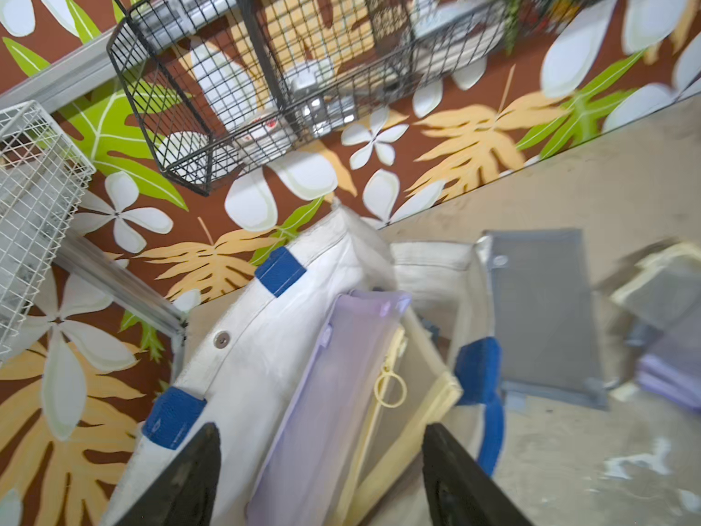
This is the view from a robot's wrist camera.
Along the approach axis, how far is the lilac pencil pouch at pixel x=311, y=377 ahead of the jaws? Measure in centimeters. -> Along the tool axis, the lilac pencil pouch at pixel x=311, y=377 sits beyond the tool tip by 16 centimeters.
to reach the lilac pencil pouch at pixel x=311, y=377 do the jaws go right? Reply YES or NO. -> NO.
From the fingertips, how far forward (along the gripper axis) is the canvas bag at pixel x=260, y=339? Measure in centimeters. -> The axial distance from the jaws to the canvas bag at pixel x=260, y=339 is 18 centimeters.
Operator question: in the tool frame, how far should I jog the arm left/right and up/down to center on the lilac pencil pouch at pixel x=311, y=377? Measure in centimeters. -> The alignment correction needed for the lilac pencil pouch at pixel x=311, y=377 in the gripper's own frame is 1 centimeter left and 14 centimeters down.
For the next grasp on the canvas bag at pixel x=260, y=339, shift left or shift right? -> From the hand's current position, the canvas bag at pixel x=260, y=339 is to the left.
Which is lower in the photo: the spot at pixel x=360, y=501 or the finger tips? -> The spot at pixel x=360, y=501 is lower in the photo.
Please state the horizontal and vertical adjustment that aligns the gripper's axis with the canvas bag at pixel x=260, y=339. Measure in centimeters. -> The in-plane displacement from the gripper axis to the canvas bag at pixel x=260, y=339 amounts to 6 centimeters left and 11 centimeters down.
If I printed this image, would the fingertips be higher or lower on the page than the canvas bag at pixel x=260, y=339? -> In the image, the fingertips appear lower than the canvas bag at pixel x=260, y=339.
